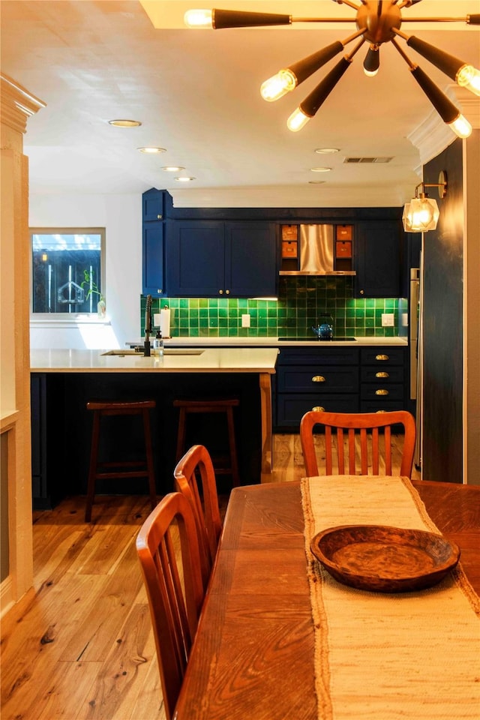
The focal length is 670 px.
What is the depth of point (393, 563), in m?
1.551
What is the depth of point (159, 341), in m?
5.414
